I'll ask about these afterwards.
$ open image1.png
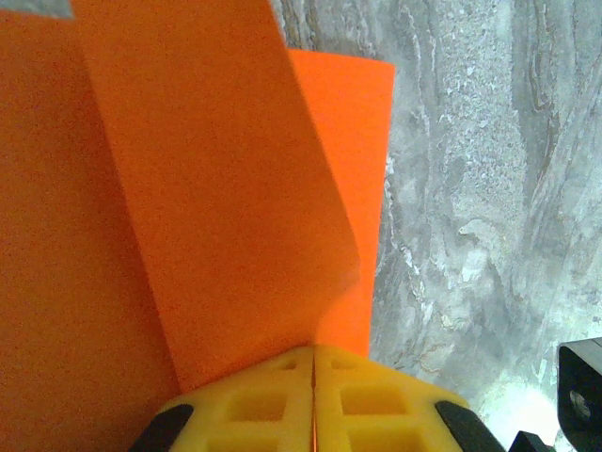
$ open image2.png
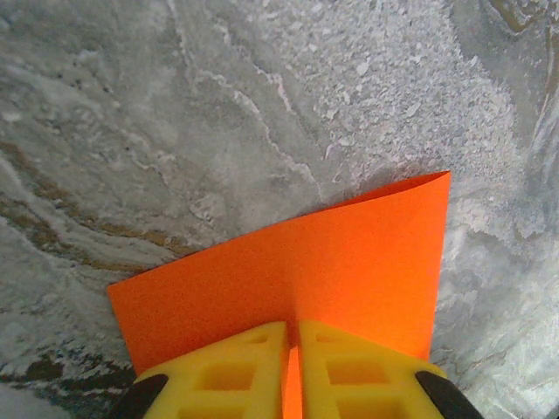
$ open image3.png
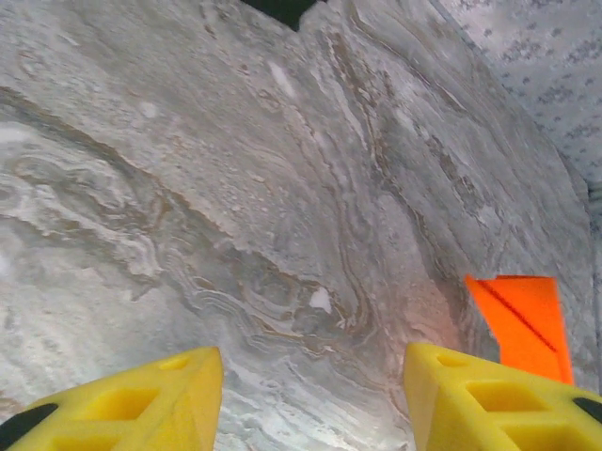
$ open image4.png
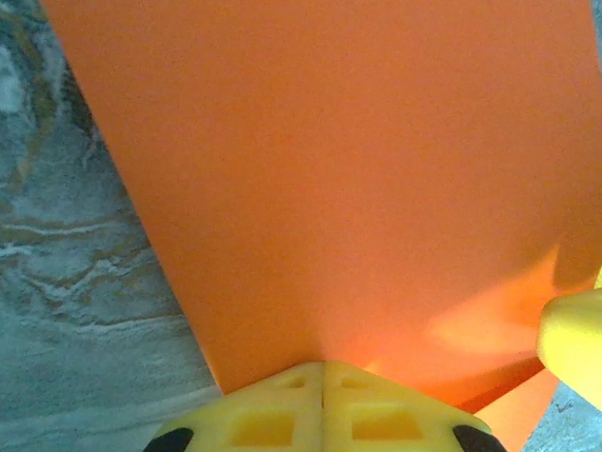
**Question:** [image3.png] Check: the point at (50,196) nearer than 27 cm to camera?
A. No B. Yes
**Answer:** B

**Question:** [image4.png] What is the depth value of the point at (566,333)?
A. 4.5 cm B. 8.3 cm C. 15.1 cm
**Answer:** B

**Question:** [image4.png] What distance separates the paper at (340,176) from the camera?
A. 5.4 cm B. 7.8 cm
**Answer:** B

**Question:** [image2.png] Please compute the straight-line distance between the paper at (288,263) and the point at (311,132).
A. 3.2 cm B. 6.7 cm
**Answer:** A

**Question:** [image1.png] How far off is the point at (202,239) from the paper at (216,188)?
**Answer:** 0.9 cm

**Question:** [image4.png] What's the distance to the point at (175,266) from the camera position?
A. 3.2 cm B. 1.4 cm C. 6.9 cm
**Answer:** C

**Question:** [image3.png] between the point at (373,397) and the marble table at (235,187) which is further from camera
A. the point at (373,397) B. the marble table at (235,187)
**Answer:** A

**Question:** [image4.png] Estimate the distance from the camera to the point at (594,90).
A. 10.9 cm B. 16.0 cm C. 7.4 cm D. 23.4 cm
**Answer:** A

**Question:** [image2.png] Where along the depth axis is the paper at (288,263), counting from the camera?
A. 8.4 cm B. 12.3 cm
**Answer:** A

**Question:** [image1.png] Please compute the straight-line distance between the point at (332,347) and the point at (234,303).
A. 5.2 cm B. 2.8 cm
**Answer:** B

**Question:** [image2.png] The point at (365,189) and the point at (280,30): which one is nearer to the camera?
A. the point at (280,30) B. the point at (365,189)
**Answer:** A

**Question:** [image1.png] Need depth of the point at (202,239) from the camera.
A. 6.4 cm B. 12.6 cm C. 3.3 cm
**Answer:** A

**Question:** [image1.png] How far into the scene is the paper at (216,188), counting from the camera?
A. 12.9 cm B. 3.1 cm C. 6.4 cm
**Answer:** C

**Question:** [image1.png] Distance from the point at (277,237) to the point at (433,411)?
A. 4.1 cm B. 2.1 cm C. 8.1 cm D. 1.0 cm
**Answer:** A

